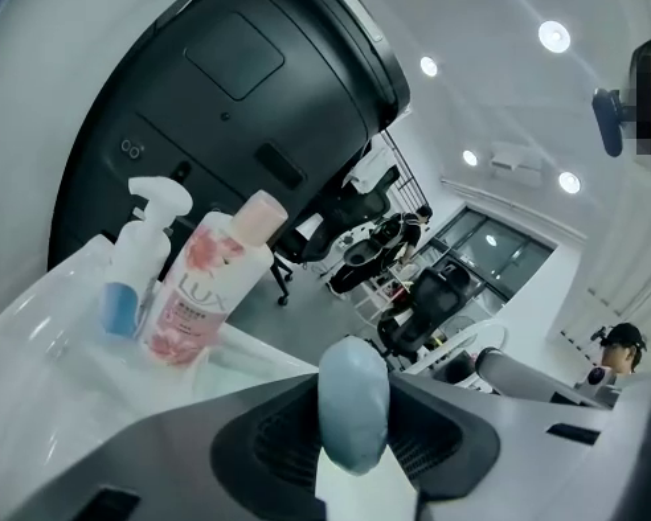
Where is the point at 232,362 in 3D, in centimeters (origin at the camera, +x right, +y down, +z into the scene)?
(-13.0, 13.6, 24.6)

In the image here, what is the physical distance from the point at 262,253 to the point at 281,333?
3.793 feet

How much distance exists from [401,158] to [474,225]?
10.679ft

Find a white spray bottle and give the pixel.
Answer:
(138, 261)

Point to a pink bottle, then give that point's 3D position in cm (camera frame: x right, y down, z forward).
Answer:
[204,287], at (-9.4, 2.0, 14.7)

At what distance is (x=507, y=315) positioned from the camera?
3.178 meters

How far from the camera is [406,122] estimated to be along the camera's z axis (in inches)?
203.96

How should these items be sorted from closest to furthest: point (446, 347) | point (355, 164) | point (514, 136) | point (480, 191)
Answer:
1. point (446, 347)
2. point (355, 164)
3. point (514, 136)
4. point (480, 191)

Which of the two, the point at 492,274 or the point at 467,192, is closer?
the point at 492,274

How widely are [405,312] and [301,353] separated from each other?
2.781 feet

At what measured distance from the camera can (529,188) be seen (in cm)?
355.6

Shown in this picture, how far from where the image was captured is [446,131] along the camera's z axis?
4.837 meters

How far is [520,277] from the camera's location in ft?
11.863

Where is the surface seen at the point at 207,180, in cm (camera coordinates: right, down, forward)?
(-23.8, -15.9, 36.9)

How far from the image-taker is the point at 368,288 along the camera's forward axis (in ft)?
11.504

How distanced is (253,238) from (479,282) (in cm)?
602.1

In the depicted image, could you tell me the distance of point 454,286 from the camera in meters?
1.230

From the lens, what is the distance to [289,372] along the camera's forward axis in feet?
0.983

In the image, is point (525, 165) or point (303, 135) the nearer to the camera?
point (303, 135)
